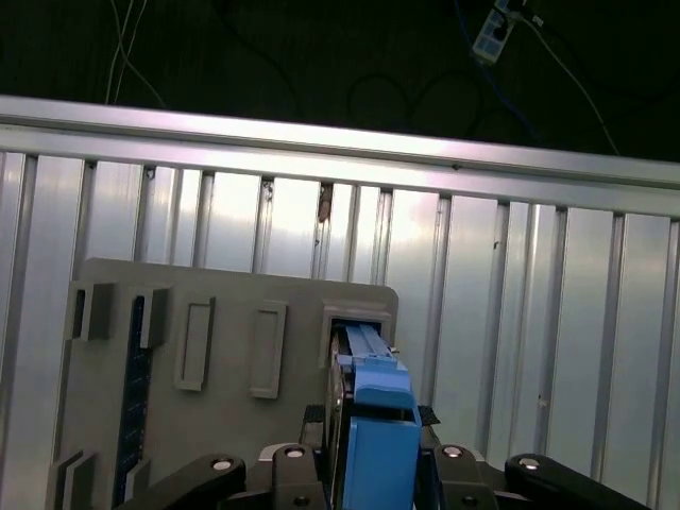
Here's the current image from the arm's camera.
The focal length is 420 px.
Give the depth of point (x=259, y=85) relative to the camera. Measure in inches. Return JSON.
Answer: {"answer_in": 43.7}
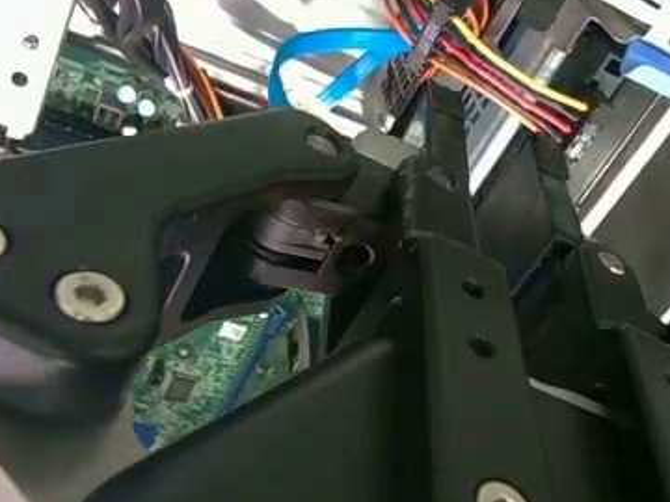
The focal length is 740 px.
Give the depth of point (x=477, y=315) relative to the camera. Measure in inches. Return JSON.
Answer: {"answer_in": 3.5}
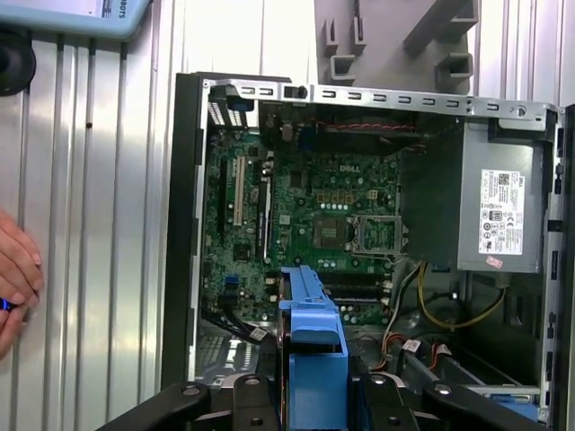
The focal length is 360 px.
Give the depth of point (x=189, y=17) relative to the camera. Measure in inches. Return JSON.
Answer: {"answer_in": 18.5}
